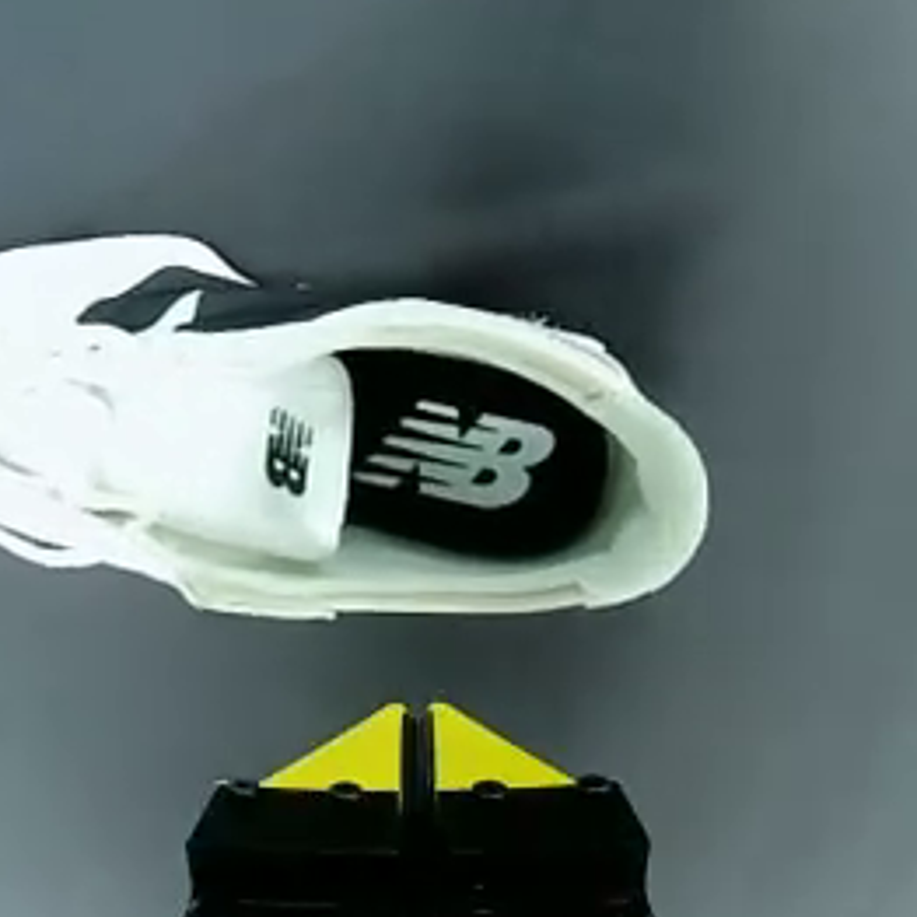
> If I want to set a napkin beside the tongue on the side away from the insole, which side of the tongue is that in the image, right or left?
left
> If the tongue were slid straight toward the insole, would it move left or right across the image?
right
